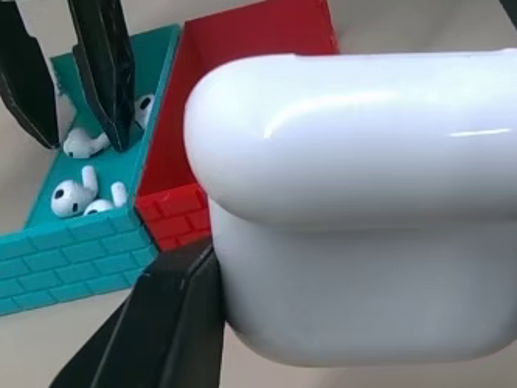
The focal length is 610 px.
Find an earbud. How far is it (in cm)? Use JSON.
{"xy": [70, 197], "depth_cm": 24.4}
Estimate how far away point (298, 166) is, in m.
0.070
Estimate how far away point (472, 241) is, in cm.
8.4
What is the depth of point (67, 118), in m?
0.311
